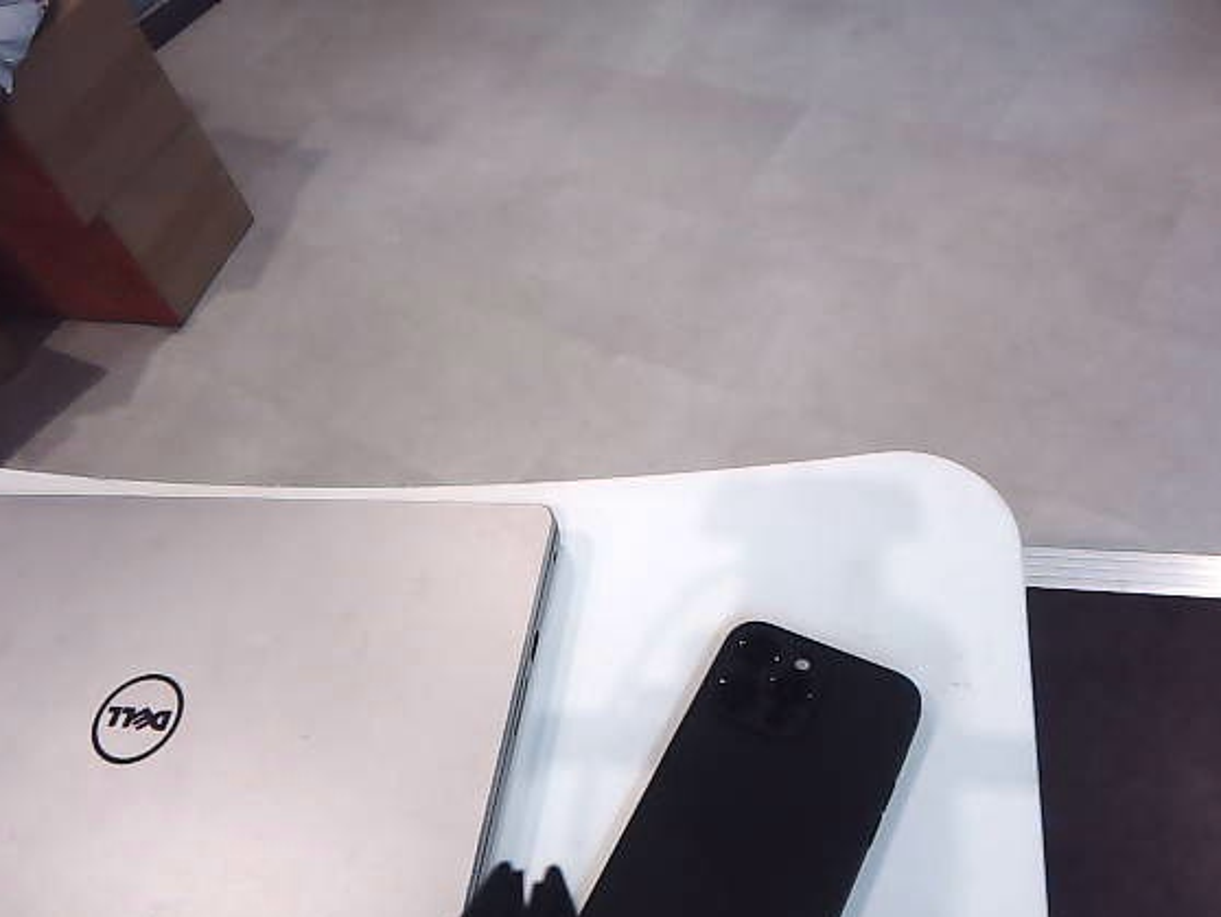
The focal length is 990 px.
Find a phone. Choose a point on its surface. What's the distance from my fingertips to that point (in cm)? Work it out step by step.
Where the fingertips would meet: pixel (532, 909), depth ≈ 9.6 cm
Phone: pixel (756, 854), depth ≈ 35.3 cm
Forward = object depth − fingertip depth = 35.3 − 9.6 = 25.7 cm
Right of the fingertips ≈ 5.5 cm
Down from the fingertips ≈ 8.0 cm
Distance = √(forward² + right² + down²) = √(25.7² + 5.5² + 8.0²) = 27.5 cm
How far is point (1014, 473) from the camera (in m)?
1.243
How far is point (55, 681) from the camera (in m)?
0.440
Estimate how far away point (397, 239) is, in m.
1.752
